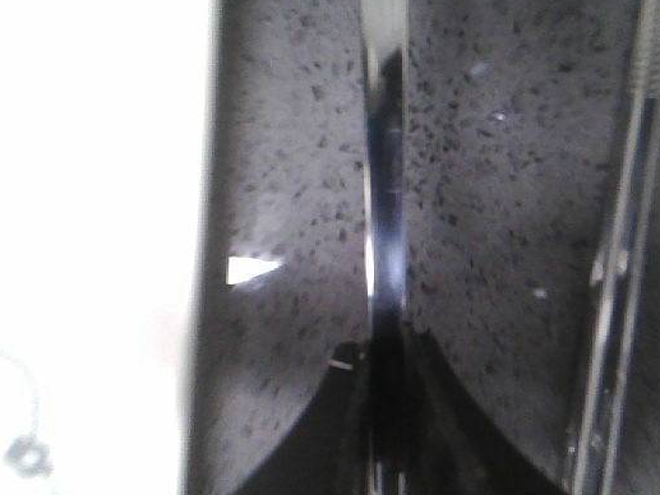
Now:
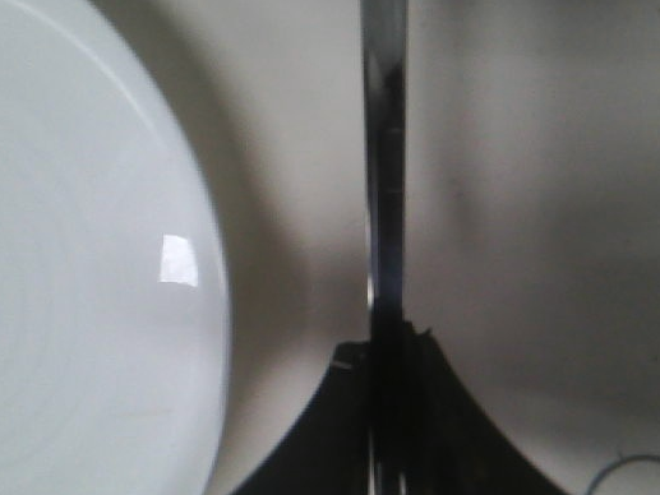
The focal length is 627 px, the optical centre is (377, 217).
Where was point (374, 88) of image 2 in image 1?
moved
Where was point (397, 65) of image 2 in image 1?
moved
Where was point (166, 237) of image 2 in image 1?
out of view
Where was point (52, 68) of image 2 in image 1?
out of view
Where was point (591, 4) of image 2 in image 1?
out of view
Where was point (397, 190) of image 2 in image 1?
moved
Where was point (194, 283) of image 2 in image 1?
out of view
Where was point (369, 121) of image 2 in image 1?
moved
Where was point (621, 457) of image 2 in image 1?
out of view
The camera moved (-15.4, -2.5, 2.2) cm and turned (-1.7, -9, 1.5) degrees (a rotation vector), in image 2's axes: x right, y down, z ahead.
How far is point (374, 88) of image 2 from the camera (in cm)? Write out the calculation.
In image 1: it moved, so can't triangulate
Estimated depth ≈ 9.5 cm
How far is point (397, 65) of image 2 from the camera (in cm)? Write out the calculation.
In image 1: it moved, so can't triangulate
Estimated depth ≈ 9.4 cm
